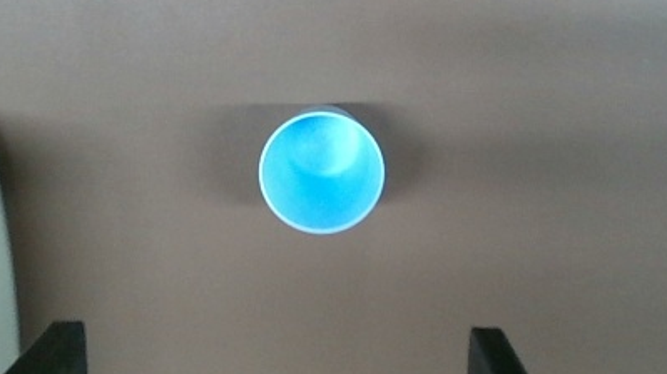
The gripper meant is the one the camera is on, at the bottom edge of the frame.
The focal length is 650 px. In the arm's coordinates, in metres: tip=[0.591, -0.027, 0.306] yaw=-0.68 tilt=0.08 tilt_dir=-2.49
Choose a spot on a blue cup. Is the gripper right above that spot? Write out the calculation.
Blue cup: at (323, 164)
Going straight down, the gripper lands at: (313, 134)
Offset right in the image ≈ 0.006 m
Offset up in the image ≈ -0.023 m
Image right, in the arm's axes = (cos(yaw), sin(yaw)) = (cos(-0.68), sin(-0.68)) = (0.778, -0.629)
Image up, in the arm's axes = (-sin(yaw), cos(yaw)) = (0.629, 0.778)
Move = offset right × image right + offset up × image up = 0.006 × (0.778, -0.629) + (-0.023) × (0.629, 0.778) = (-0.010, -0.022) m
Target = tip + move = (0.591, -0.027) + (-0.010, -0.022) = (0.581, -0.049) m
Length of the move = √((-0.010)² + (-0.022)²) = 0.024 m
Lined up (within 0.02 m)? 0.024 ≥ 0.02, so no
